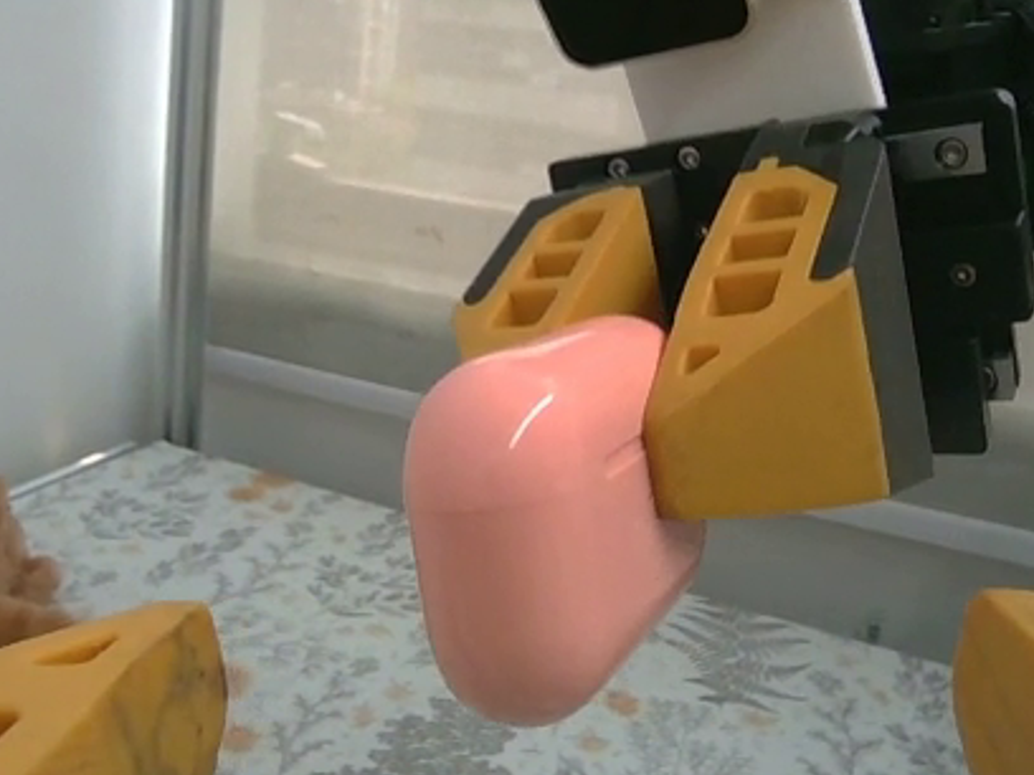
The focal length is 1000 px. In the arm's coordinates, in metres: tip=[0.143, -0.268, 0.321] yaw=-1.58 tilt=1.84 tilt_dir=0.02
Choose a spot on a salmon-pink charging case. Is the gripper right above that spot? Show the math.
Salmon-pink charging case: at (553, 566)
Where the gripper would land: below the picture
Error right in the picture ≈ -0.003 m
Error up in the picture ≈ 0.018 m
Picture right, in the arm's axes = (cos(yaw), sin(yaw)) = (cos(-1.58), sin(-1.58)) = (-0.009, -1.000)
Picture up, in the arm's axes = (-sin(yaw), cos(yaw)) = (1.000, -0.009)
Move = error right × picture right + error up × picture up = -0.003 × (-0.009, -1.000) + 0.018 × (1.000, -0.009) = (0.018, 0.003) m
New position = tip + move = (0.143, -0.268) + (0.018, 0.003) = (0.161, -0.265) m
Length of the move = √(0.018² + 0.003²) = 0.018 m
Lined up (within 0.02 m)? 0.018 < 0.02, so yes
